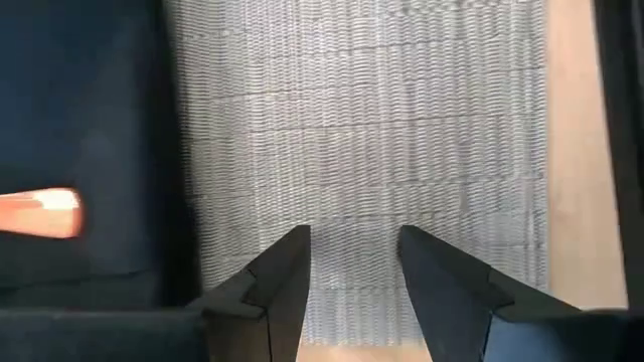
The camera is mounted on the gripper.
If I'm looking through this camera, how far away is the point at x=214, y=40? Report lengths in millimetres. 107
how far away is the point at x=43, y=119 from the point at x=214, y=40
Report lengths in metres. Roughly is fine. 0.06
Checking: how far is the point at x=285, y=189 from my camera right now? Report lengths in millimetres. 110
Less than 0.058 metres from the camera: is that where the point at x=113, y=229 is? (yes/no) no
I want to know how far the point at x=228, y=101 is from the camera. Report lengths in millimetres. 109
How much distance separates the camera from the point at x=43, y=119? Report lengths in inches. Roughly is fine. 4
